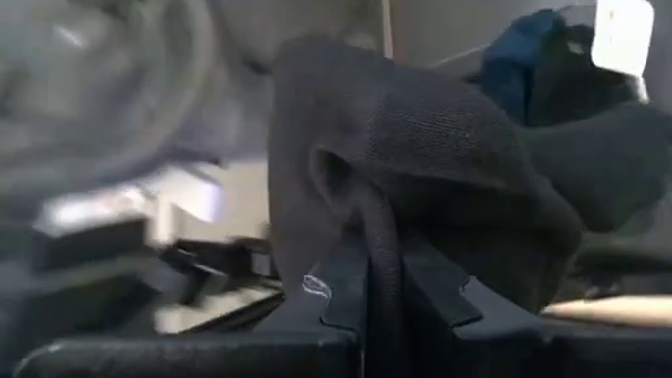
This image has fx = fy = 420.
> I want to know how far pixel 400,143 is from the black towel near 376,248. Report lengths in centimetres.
~2.5 cm
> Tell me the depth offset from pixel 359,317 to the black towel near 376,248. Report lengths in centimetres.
~2.7 cm
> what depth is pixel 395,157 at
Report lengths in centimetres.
~9.8 cm
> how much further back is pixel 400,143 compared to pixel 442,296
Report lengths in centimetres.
~2.9 cm
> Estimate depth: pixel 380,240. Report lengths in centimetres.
~9.0 cm
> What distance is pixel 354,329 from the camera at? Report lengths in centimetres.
~5.8 cm
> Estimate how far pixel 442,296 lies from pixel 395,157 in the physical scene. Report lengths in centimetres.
~3.8 cm
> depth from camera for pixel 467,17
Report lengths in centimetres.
~40.6 cm
